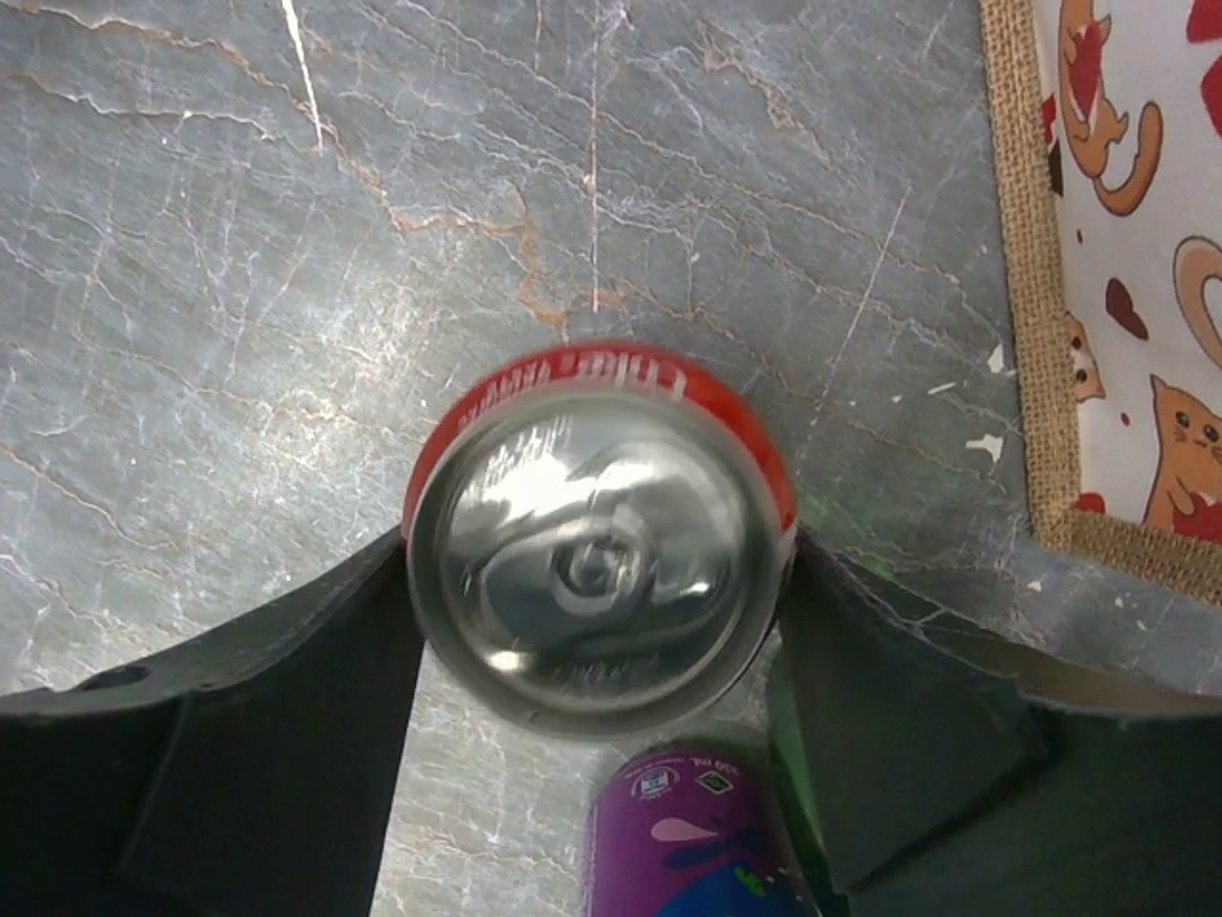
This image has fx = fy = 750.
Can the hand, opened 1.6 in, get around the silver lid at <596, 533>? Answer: No.
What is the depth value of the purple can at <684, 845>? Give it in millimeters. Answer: 185 mm.
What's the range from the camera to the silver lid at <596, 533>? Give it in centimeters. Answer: 12.4 cm.
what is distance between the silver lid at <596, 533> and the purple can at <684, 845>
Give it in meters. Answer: 0.106 m.
